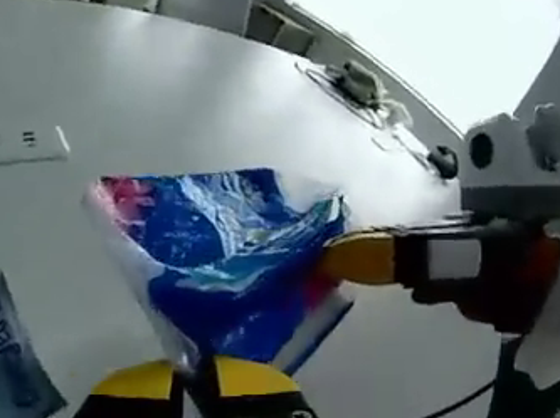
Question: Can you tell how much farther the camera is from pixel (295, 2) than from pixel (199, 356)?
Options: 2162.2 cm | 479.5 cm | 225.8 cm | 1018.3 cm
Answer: 225.8 cm

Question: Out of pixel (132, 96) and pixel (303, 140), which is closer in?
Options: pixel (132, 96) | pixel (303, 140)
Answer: pixel (132, 96)

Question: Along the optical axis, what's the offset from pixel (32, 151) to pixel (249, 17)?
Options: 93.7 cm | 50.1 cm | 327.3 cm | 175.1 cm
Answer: 175.1 cm

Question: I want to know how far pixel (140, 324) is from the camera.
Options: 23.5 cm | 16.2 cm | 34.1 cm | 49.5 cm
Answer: 23.5 cm

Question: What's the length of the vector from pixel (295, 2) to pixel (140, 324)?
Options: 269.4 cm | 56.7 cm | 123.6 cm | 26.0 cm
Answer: 269.4 cm

